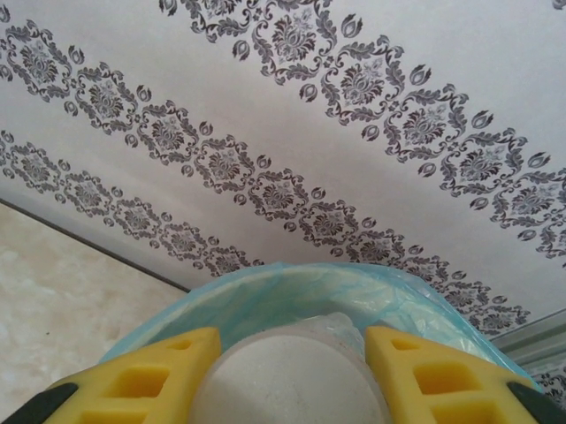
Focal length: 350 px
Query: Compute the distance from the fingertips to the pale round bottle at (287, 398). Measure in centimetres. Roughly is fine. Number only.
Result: 2
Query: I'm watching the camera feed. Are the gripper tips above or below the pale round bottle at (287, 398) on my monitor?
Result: above
